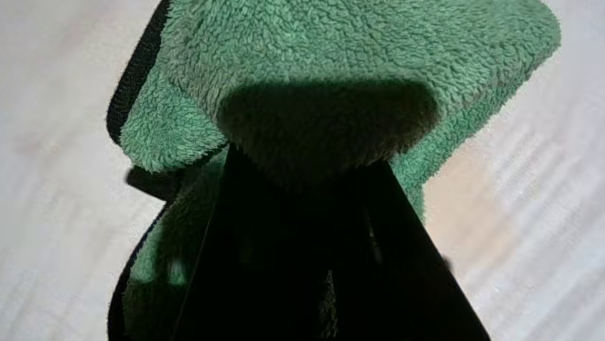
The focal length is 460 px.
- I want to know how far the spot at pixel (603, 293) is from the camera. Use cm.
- Approximately 19.4cm
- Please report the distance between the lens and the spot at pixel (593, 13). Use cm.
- Approximately 19.6cm
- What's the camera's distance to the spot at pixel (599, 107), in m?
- Approximately 0.195m
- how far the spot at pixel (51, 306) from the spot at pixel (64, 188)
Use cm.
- Approximately 5.1cm
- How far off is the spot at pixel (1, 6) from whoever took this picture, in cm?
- Approximately 19.7cm
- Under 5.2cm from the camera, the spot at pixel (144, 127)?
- No
